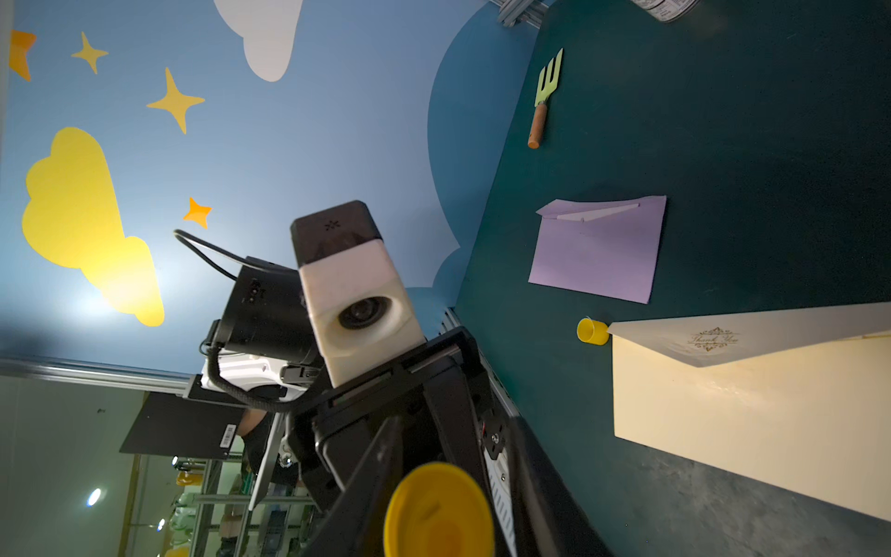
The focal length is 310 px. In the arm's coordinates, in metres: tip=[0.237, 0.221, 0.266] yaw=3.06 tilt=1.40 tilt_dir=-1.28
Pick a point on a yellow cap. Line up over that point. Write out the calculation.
Yellow cap: pixel (437, 523)
Spot straight below the gripper: (874, 491)
Offset right in the image ≈ 0.002 m
Offset up in the image ≈ -0.019 m
Image right, in the arm's axes = (cos(yaw), sin(yaw)) = (cos(3.06), sin(3.06)) = (-0.997, 0.082)
Image up, in the arm's axes = (-sin(yaw), cos(yaw)) = (-0.082, -0.997)
Move = offset right × image right + offset up × image up = 0.002 × (-0.997, 0.082) + (-0.019) × (-0.082, -0.997) = (0.000, 0.019) m
Goal = tip + move = (0.237, 0.221) + (0.000, 0.019) = (0.237, 0.240) m
Length of the move = √(0.000² + 0.019²) = 0.019 m
Already lined up (within 0.02 m)? 0.019 < 0.02, so yes
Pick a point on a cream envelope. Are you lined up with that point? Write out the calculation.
Cream envelope: pixel (759, 393)
Spot straight below the gripper: (874, 491)
Offset right in the image ≈ -0.024 m
Offset up in the image ≈ 0.057 m
Image right, in the arm's axes = (cos(yaw), sin(yaw)) = (cos(3.06), sin(3.06)) = (-0.997, 0.082)
Image up, in the arm's axes = (-sin(yaw), cos(yaw)) = (-0.082, -0.997)
Move = offset right × image right + offset up × image up = -0.024 × (-0.997, 0.082) + 0.057 × (-0.082, -0.997) = (0.019, -0.059) m
Goal = tip + move = (0.237, 0.221) + (0.019, -0.059) = (0.256, 0.162) m
Length of the move = √(0.019² + (-0.059)²) = 0.062 m
Lined up (within 0.02 m)? 0.062 ≥ 0.02, so no
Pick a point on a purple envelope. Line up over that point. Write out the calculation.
Purple envelope: pixel (598, 240)
Spot straight below the gripper: (874, 491)
Offset right in the image ≈ -0.091 m
Offset up in the image ≈ 0.258 m
Image right, in the arm's axes = (cos(yaw), sin(yaw)) = (cos(3.06), sin(3.06)) = (-0.997, 0.082)
Image up, in the arm's axes = (-sin(yaw), cos(yaw)) = (-0.082, -0.997)
Move = offset right × image right + offset up × image up = -0.091 × (-0.997, 0.082) + 0.258 × (-0.082, -0.997) = (0.070, -0.265) m
Goal = tip + move = (0.237, 0.221) + (0.070, -0.265) = (0.307, -0.044) m
Length of the move = √(0.070² + (-0.265)²) = 0.274 m
Already lined up (within 0.02 m)? 0.274 ≥ 0.02, so no
